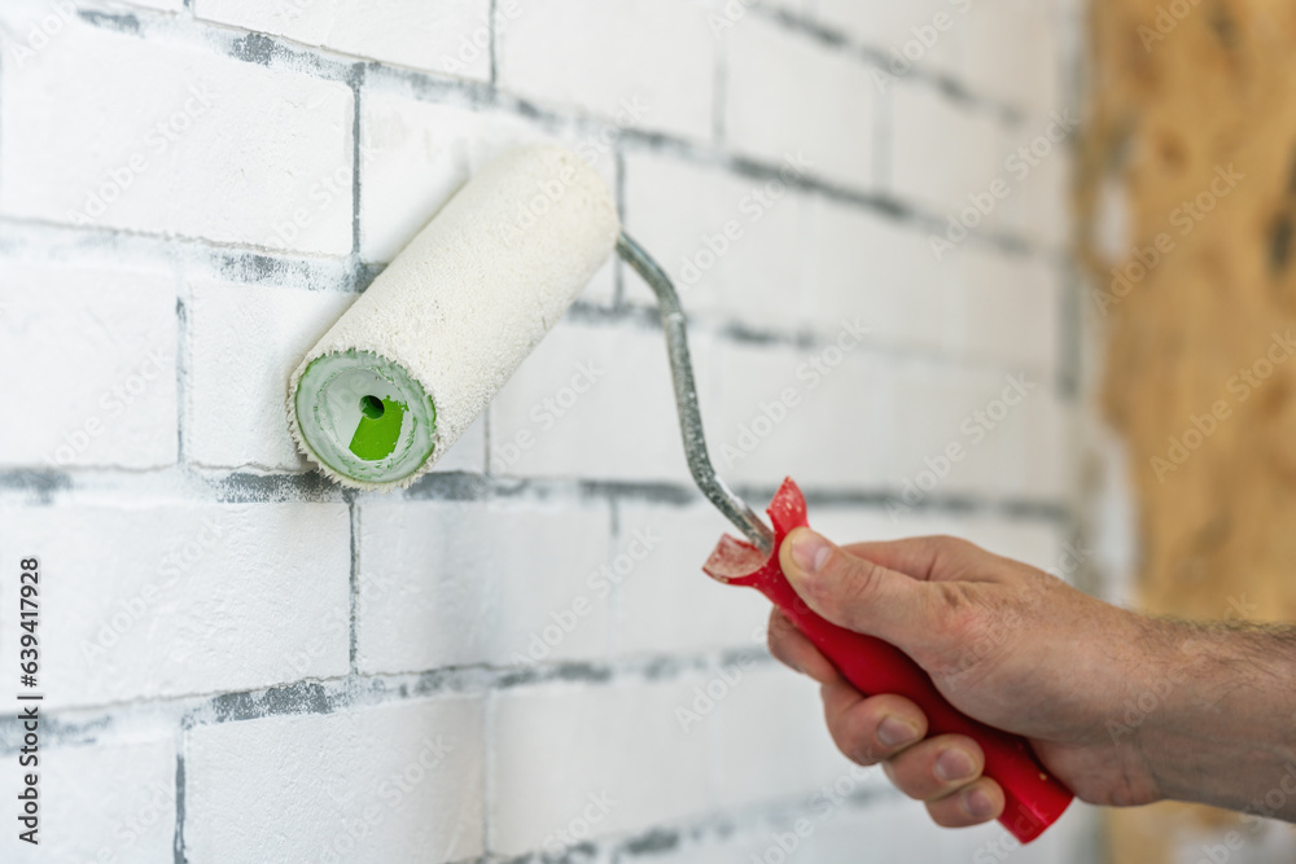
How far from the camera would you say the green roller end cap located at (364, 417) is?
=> Roughly 0.503 metres.
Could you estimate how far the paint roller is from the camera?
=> Roughly 0.502 metres.
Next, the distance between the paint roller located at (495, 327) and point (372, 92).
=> Roughly 0.086 metres.
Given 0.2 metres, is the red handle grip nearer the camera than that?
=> Nope.
